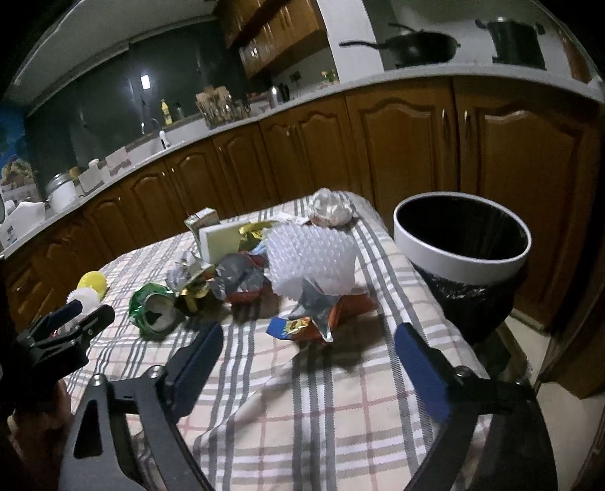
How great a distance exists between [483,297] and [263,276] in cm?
21.9

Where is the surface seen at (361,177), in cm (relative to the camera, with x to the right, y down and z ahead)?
(23.2, -33.4, 91.6)

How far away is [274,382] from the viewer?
0.16 meters

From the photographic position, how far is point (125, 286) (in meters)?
0.36

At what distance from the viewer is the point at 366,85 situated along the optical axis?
24.87 inches

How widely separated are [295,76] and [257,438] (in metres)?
2.23

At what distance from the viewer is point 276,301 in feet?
0.75

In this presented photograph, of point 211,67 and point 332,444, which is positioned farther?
point 211,67

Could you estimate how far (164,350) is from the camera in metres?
0.21

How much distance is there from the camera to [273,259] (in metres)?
0.17

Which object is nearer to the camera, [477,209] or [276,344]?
[276,344]

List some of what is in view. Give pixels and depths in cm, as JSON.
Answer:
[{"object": "snack wrapper", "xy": [313, 313], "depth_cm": 14.3}, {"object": "bin", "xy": [461, 260], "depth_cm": 17.5}]

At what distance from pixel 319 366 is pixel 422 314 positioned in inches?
3.65

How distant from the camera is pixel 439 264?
191 mm

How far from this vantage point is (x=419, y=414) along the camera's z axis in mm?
108

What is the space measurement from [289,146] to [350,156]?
18.82 inches

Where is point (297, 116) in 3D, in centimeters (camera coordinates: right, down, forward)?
(-4.4, -71.4, 103.0)

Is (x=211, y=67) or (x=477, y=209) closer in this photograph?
(x=477, y=209)
